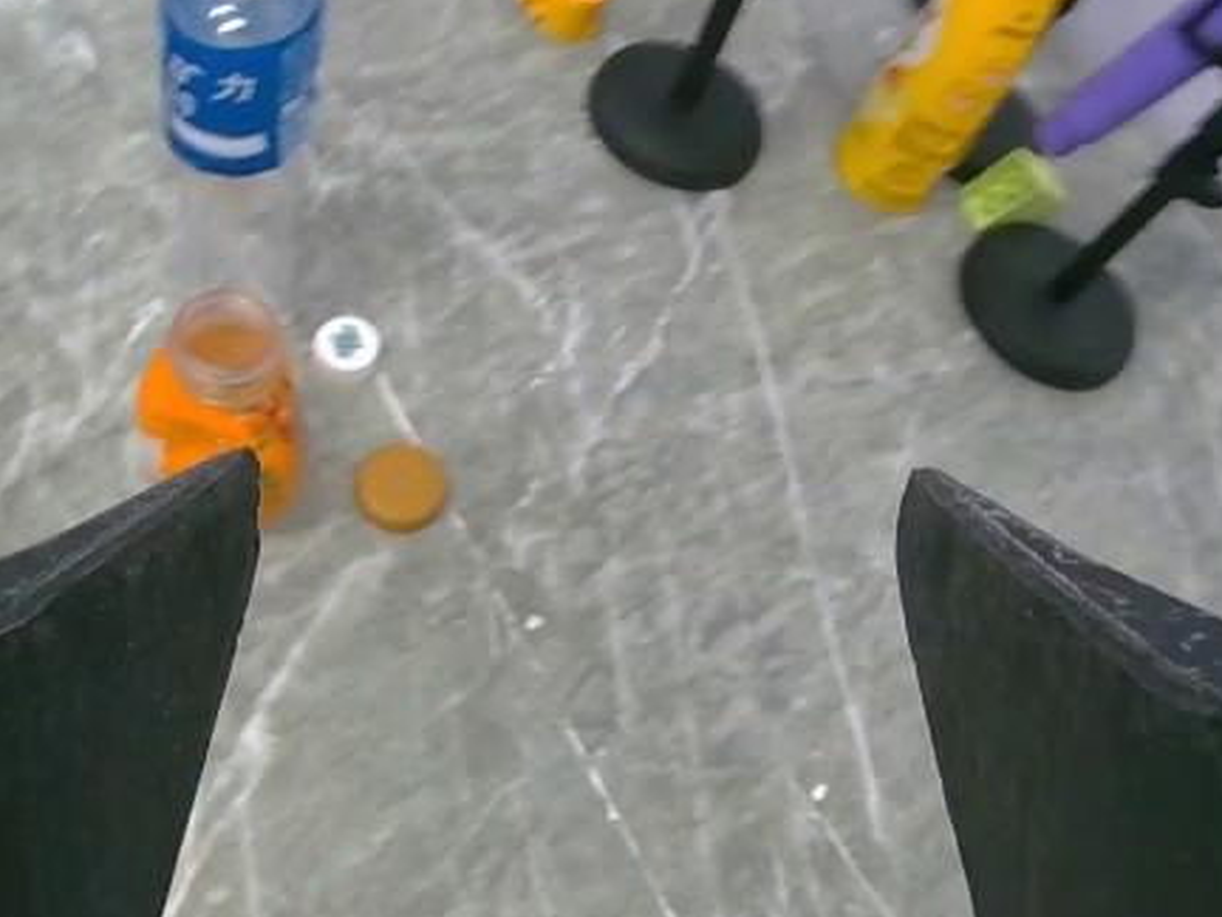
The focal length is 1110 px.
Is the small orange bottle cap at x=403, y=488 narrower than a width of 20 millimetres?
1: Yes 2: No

2

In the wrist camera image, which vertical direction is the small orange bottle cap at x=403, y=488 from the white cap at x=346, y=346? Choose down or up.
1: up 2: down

2

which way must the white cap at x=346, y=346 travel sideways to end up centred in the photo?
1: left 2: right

2

